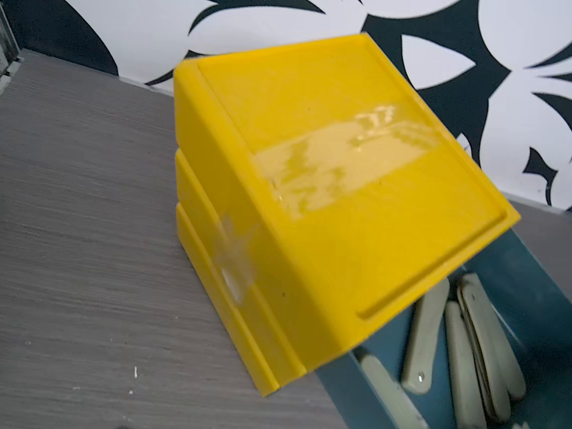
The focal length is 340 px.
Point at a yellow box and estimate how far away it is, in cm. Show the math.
Location: (336, 201)
Edge pixels: (201, 58), (397, 314)
Span in pixels = √((397 − 201)² + (314 − 58)²) = 322 px
True span ≈ 19.7 cm
Distance from the camera = focal length × true span ÷ span in pixels = 340 × 19.7 ÷ 322 = 20.8 cm
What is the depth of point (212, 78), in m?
0.221
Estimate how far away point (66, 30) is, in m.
0.479
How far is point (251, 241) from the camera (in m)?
0.215
